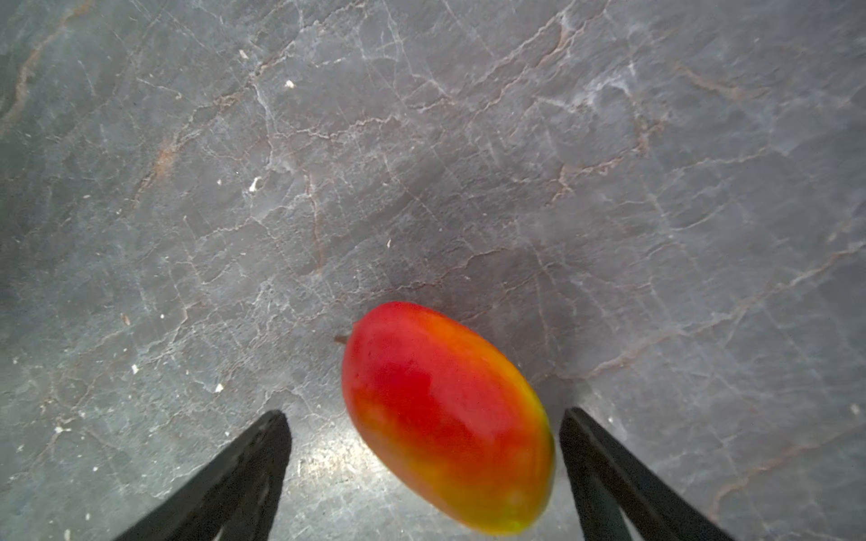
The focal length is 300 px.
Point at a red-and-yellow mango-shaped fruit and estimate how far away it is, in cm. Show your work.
Pixel: (446, 412)
Edge pixels: (394, 472), (507, 359)
Size in the image = sqrt((507 - 394)**2 + (472 - 359)**2) = 160 px
Physical size ~ 4.9 cm
Distance = focal length * physical size / size in the image = 300 * 4.9 / 160 = 9.2 cm
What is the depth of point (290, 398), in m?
0.14
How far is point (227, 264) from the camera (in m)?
0.15
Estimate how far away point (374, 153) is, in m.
0.13
